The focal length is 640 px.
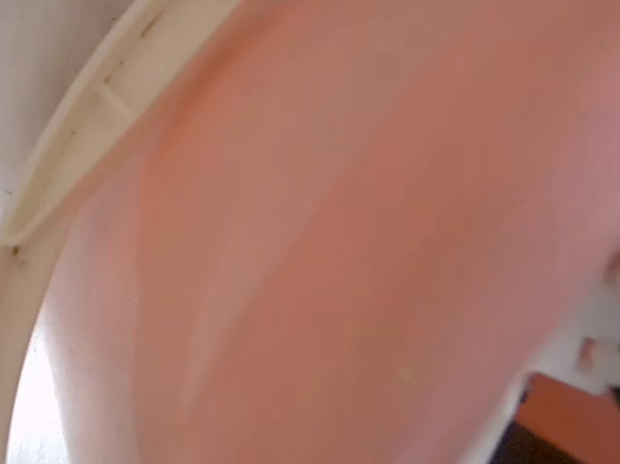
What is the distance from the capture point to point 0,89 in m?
0.191

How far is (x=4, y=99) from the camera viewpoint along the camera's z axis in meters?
0.192

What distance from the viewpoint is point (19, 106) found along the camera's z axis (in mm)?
196

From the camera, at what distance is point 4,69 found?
190 mm
